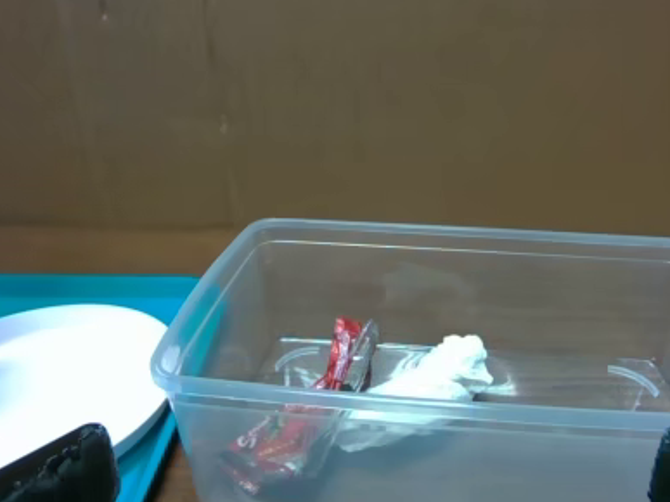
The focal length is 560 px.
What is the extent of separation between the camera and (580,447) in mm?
241

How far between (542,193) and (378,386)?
1.139 feet

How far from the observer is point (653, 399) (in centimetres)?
37.0

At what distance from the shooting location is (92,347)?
0.429 meters

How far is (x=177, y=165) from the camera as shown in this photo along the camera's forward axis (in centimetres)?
62.9

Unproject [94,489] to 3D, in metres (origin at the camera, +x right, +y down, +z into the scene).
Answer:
(-0.038, 0.038, 0.092)

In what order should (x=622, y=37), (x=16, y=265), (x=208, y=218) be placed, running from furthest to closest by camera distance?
(x=208, y=218) → (x=16, y=265) → (x=622, y=37)

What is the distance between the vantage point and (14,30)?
578 mm

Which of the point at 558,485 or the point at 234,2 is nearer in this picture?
the point at 558,485

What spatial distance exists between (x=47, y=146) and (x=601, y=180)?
0.606 meters

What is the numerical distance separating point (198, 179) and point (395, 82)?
0.788 ft

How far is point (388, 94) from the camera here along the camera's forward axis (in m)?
0.576

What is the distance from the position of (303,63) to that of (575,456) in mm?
452

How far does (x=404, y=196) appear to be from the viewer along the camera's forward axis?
62.5cm

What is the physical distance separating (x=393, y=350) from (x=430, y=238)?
92 mm

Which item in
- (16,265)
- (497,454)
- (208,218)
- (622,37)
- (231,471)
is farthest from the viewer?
(208,218)

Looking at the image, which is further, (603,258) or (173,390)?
(603,258)

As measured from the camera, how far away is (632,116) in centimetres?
56.6

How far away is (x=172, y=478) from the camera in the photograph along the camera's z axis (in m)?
0.327

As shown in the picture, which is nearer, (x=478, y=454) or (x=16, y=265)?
(x=478, y=454)

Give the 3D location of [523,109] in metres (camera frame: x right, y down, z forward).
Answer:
(0.198, -0.147, 0.571)

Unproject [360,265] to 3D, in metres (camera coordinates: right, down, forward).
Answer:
(0.020, 0.011, 0.416)

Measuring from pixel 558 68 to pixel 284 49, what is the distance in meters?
0.276
